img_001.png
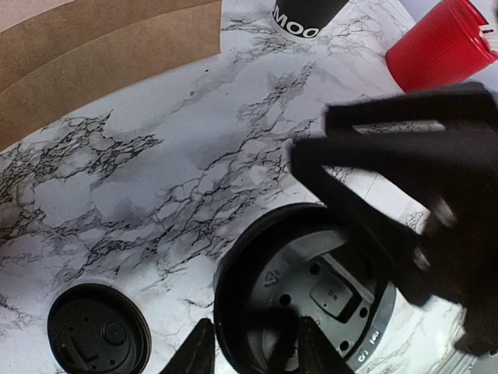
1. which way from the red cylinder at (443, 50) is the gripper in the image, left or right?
left
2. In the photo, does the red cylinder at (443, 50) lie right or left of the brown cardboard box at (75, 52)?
right
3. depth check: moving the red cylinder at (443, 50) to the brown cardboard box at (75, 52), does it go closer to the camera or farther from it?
closer
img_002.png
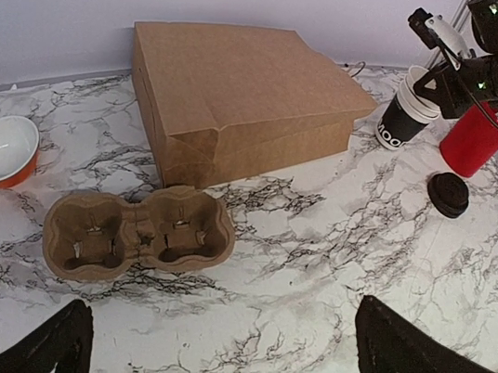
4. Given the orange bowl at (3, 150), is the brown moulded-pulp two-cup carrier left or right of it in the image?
right
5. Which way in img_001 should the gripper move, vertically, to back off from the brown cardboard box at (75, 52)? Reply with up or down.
down
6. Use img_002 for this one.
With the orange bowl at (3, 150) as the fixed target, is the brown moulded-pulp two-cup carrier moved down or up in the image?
up
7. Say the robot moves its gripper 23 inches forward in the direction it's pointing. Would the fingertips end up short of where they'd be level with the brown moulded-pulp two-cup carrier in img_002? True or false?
false
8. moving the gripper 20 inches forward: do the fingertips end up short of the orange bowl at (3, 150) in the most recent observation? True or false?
false
